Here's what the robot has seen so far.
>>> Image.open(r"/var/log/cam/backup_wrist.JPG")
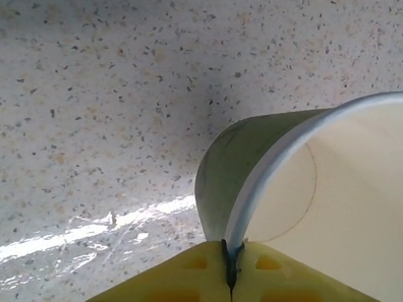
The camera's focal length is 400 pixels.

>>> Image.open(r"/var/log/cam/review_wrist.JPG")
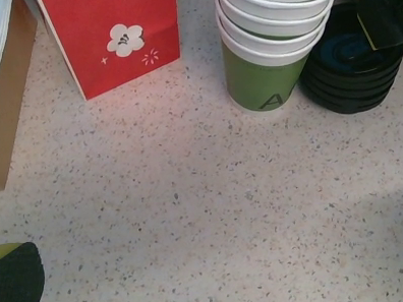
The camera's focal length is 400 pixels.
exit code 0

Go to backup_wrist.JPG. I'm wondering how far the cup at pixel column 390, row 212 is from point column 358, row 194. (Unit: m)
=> They're about 0.017 m apart.
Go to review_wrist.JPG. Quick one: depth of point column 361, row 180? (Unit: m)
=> I'd say 0.354 m.
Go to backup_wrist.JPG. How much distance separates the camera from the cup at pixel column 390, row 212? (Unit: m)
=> About 0.147 m from the camera.
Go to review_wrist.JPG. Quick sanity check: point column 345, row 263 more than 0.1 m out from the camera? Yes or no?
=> Yes
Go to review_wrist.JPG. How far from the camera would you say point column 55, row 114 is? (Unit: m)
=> About 0.398 m.
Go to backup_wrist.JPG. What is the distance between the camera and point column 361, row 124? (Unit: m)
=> It's roughly 0.138 m from the lens.
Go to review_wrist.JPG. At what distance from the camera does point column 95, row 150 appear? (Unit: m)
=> It's about 0.378 m away.
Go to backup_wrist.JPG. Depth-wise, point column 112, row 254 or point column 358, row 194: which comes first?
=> point column 358, row 194
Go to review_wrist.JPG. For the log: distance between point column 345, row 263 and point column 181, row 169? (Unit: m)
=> They're about 0.161 m apart.
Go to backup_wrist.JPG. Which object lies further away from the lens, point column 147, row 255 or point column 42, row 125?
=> Point column 147, row 255 is deeper.
